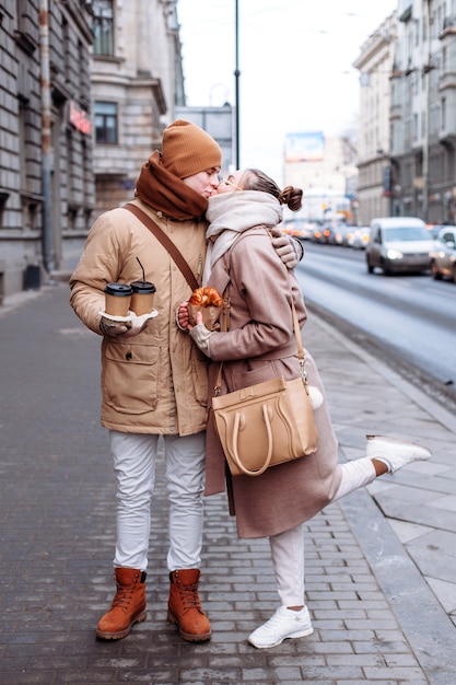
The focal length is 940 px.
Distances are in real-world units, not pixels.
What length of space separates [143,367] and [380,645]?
1.40m

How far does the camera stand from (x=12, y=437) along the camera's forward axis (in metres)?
7.20

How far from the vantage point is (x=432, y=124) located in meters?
71.4

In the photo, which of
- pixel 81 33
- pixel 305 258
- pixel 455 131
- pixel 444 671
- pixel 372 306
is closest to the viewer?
pixel 444 671

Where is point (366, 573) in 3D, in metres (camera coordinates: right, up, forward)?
(0.64, -1.07, 4.36)

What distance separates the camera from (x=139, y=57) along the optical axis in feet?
160

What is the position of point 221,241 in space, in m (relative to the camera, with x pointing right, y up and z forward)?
(-0.02, 0.38, 3.57)

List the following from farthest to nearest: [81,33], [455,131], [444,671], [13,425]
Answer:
[455,131] > [81,33] > [13,425] > [444,671]

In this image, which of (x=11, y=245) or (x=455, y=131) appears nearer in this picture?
(x=11, y=245)

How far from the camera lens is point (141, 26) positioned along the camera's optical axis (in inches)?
1911

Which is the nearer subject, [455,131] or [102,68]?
[102,68]

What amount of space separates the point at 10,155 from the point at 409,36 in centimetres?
6387

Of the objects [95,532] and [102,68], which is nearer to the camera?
[95,532]

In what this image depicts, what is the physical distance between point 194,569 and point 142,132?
44.7m

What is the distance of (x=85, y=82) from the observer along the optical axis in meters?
33.7

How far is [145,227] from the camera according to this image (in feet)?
12.2

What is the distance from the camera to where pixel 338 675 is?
335 cm

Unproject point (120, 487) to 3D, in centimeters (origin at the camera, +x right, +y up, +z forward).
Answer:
(-43, -59, 382)

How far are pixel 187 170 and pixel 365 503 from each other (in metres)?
2.62

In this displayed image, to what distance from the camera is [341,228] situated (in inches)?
2749

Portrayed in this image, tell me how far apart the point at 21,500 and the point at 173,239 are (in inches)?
95.9

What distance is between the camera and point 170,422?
3.71m

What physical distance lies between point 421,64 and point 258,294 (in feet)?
248
